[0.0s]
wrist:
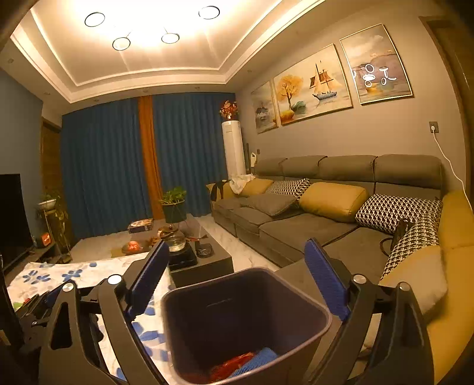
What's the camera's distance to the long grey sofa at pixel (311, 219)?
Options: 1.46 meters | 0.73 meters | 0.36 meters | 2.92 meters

1.46 meters

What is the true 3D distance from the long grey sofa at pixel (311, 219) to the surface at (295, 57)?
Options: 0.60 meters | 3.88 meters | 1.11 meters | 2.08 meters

2.08 meters

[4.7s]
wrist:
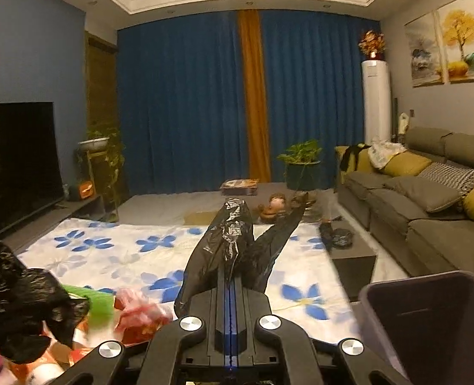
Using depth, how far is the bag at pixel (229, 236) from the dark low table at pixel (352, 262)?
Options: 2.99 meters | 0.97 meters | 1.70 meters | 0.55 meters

0.97 meters

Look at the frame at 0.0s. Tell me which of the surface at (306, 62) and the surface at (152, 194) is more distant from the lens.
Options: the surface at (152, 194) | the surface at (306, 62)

the surface at (152, 194)

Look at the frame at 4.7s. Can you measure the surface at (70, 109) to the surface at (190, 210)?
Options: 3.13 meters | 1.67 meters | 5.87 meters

1.67 meters

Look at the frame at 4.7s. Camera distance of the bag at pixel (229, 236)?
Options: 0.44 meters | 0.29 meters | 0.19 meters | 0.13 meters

0.13 meters

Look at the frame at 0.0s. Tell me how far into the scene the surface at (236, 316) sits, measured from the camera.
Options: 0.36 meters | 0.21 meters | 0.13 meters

0.36 meters

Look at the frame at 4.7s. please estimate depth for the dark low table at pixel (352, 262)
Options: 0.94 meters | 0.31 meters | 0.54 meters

0.94 meters

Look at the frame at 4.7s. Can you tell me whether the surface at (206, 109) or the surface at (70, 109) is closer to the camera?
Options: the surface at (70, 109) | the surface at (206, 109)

the surface at (70, 109)

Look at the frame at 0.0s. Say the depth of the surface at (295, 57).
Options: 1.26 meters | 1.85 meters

1.85 meters

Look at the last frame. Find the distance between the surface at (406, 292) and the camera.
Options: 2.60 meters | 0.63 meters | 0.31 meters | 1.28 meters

0.31 meters

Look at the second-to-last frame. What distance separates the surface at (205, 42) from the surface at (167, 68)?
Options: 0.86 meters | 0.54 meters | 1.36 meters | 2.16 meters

0.86 meters

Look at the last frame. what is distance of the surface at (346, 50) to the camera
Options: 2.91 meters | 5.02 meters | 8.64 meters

2.91 meters

